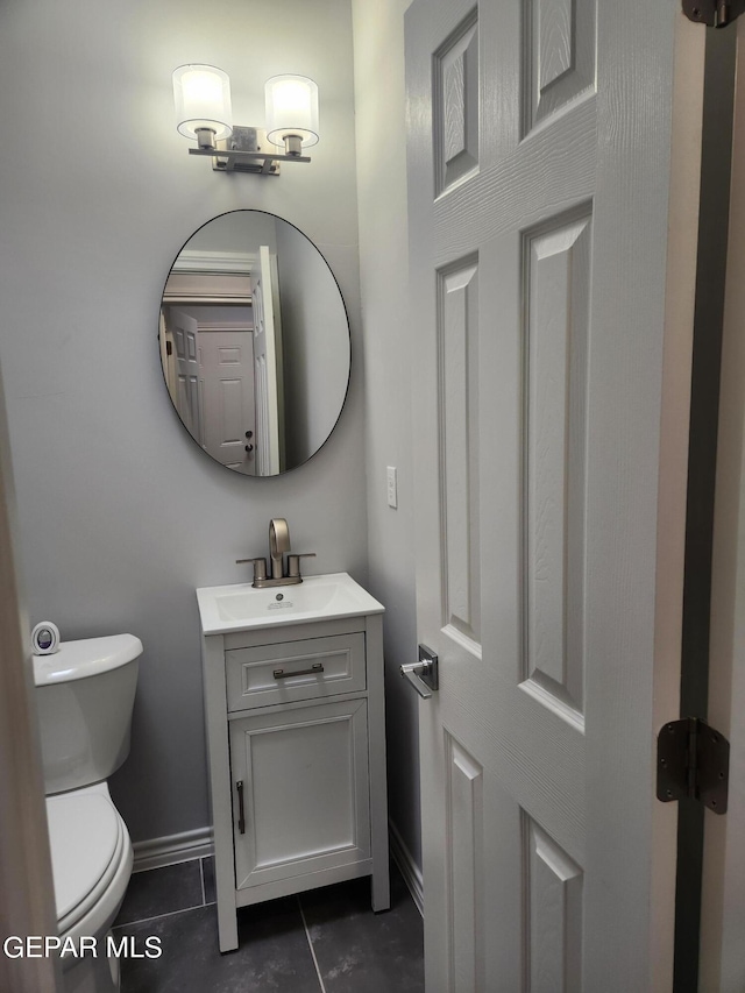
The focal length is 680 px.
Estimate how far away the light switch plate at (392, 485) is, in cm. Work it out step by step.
Edges: (391, 466), (392, 508)
True span ≈ 12.1 cm
Span in pixels = sqrt((392 - 391)^2 + (508 - 466)^2) = 42 px
Distance from the camera = focal length * true span / span in pixels = 680 * 12.1 / 42 = 195.9 cm
